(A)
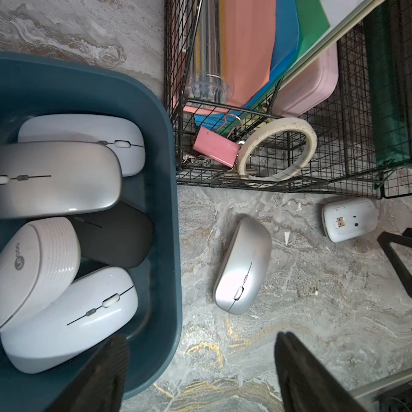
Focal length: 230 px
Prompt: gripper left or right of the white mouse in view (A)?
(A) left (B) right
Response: (B)

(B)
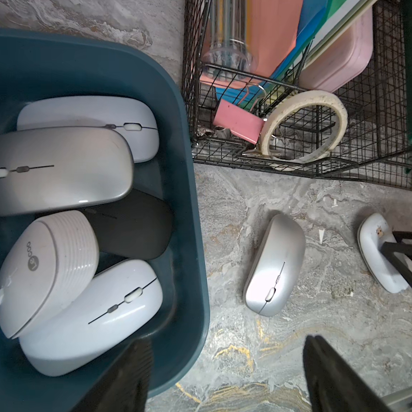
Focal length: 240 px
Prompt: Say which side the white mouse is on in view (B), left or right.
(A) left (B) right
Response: (A)

